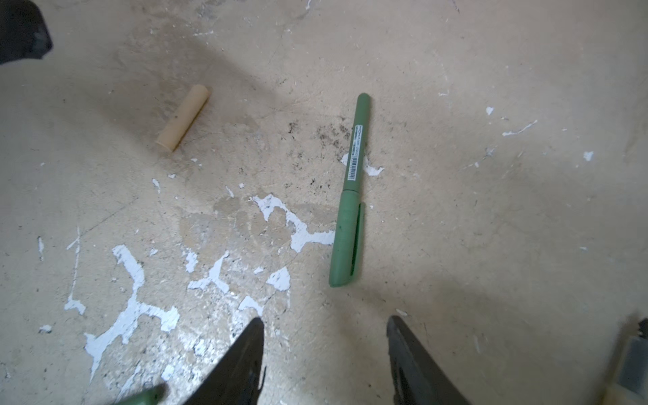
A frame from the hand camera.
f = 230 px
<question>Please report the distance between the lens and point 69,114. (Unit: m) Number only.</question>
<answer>0.20</answer>
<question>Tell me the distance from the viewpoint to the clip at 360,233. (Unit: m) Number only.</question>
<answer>0.15</answer>
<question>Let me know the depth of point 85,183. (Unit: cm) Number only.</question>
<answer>18</answer>
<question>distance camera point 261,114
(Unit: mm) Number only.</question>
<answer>190</answer>
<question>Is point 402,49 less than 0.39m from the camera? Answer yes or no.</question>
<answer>Yes.</answer>
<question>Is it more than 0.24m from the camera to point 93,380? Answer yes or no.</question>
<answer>No.</answer>
